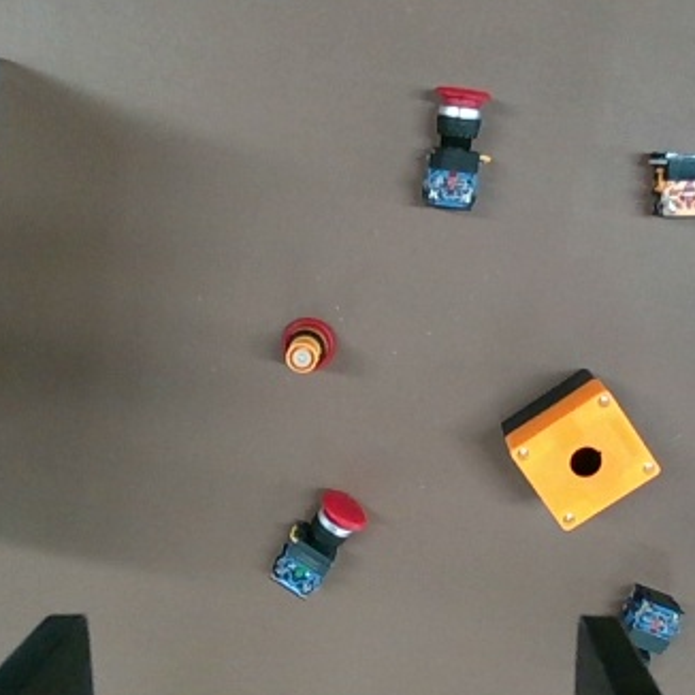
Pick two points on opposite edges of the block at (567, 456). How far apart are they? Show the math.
Physical size ≈ 7.7 cm
Endpoints: (530, 481), (626, 417)
Apparent size = √((626 − 530)² + (481 − 417)²) = 115 px
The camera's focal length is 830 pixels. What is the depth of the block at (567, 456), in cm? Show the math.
Distance = focal length × physical size ÷ apparent size = 830 × 7.7 ÷ 115 = 55.6 cm
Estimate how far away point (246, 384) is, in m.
0.610
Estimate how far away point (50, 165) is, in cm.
57.4
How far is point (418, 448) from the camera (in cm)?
62.2
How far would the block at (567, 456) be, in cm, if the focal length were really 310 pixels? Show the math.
Distance = focal length × physical size ÷ apparent size = 310 × 7.7 ÷ 115 = 20.8 cm
